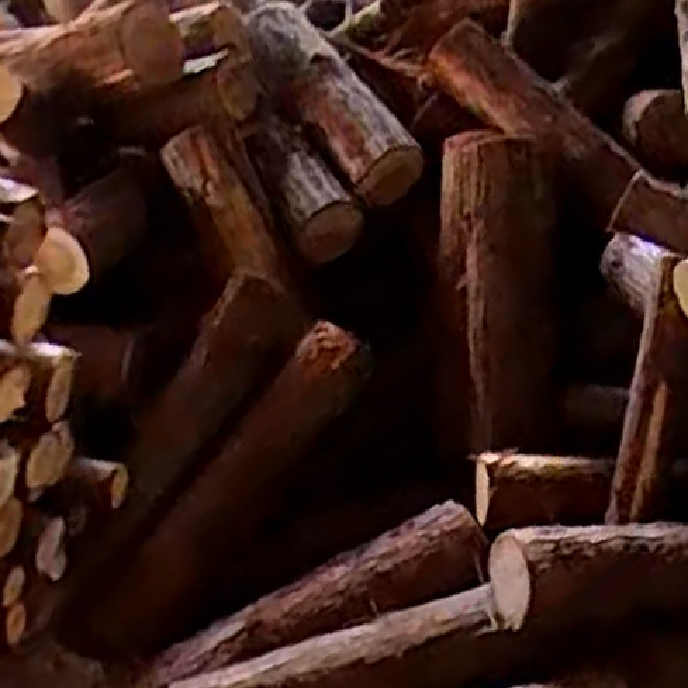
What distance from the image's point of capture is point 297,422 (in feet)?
5.505

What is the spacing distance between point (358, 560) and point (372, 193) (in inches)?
22.88

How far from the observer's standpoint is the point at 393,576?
1434mm

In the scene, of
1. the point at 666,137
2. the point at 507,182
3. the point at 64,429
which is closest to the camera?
the point at 64,429

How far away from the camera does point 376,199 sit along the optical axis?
172.8 centimetres

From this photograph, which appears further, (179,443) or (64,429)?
(179,443)

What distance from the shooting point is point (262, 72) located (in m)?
1.802

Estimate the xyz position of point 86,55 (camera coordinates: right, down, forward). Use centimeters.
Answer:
(-39.6, -44.4, 171.9)

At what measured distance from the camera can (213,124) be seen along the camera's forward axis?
1.798 metres

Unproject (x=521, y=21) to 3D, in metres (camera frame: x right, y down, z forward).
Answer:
(0.311, -0.565, 1.963)

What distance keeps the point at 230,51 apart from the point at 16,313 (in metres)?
0.761

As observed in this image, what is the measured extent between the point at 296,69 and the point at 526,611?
0.965 metres

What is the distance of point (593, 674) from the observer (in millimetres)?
1273

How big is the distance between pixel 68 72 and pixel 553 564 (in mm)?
1065

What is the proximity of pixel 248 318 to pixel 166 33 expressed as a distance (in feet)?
1.916

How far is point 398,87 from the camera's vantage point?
6.680 ft

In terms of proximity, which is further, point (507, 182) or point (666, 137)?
point (666, 137)

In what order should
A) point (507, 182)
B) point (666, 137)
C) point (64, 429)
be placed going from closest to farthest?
1. point (64, 429)
2. point (507, 182)
3. point (666, 137)

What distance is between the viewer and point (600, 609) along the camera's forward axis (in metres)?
1.269

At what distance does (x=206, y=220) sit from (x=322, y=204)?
186mm

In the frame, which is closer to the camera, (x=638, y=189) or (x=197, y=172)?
(x=638, y=189)

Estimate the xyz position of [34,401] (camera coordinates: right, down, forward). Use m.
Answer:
(-0.358, 0.067, 1.295)

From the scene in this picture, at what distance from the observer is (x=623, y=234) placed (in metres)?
1.557
